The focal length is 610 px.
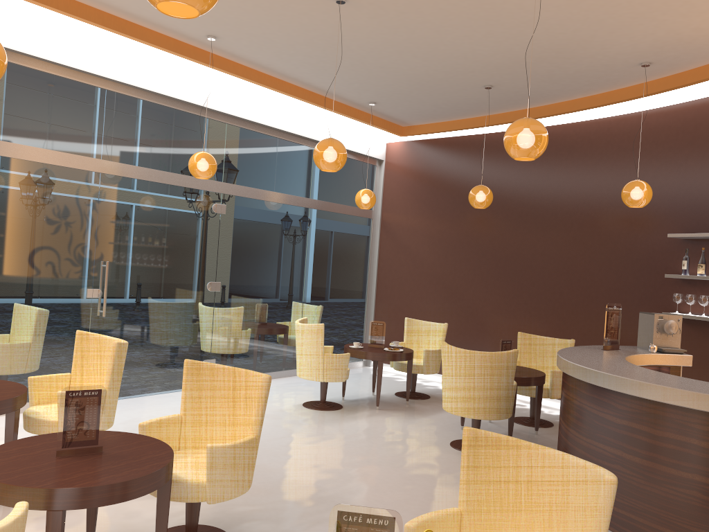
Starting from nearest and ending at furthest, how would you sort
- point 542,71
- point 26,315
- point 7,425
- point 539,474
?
point 539,474 < point 7,425 < point 26,315 < point 542,71

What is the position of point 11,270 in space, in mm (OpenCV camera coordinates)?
(-3332, 44, 5964)

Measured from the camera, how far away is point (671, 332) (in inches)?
217

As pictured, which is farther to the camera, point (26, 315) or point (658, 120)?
point (658, 120)

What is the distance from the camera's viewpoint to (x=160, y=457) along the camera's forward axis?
3.03m

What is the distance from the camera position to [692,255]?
6770 millimetres

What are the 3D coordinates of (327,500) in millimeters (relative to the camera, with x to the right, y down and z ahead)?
(-191, 1679, 4398)

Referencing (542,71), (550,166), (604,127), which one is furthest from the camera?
(550,166)

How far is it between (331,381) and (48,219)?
344cm

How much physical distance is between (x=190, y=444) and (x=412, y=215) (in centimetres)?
672

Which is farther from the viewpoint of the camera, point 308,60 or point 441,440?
point 308,60

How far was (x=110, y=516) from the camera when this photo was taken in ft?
12.8

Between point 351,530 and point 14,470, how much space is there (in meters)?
1.81

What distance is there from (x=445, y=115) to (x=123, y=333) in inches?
213

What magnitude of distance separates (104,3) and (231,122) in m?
2.35

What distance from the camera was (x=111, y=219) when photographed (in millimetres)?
6731

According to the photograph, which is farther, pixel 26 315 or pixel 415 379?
pixel 415 379

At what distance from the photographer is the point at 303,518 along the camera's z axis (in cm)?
406

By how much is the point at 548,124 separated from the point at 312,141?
3.39 m

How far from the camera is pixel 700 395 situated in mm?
3509

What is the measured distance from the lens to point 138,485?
274 centimetres

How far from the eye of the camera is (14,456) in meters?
2.91

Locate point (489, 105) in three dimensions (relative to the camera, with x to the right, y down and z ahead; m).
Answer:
(1.85, -2.19, 8.40)
